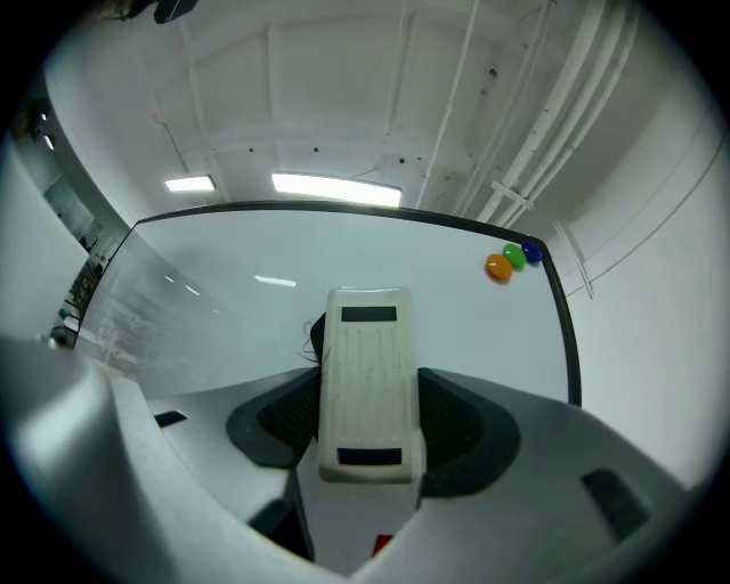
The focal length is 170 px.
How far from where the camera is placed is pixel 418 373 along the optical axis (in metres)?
0.088

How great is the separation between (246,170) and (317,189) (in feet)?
6.398

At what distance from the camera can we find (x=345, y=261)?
167mm

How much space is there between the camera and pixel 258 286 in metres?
0.157

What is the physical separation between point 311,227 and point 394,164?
2.251 meters

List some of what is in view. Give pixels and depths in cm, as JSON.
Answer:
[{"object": "small dark scribble", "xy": [308, 351], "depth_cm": 12.5}, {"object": "eraser", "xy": [366, 383], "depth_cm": 8.5}]

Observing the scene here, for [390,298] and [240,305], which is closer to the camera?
[390,298]

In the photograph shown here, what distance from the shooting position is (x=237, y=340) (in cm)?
13.0

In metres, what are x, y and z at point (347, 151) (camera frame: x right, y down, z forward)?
(-0.251, -1.702, 1.830)

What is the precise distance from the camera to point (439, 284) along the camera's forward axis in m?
0.150

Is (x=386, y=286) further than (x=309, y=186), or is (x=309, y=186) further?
(x=309, y=186)

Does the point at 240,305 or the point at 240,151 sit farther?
the point at 240,151

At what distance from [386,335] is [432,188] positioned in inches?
99.25

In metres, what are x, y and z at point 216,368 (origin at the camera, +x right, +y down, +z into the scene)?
(-0.135, 0.074, 0.117)

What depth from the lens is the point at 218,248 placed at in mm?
190

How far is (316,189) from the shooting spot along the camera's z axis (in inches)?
57.63

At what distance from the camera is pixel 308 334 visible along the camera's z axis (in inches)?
5.20

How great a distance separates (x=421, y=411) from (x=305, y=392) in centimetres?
6.2
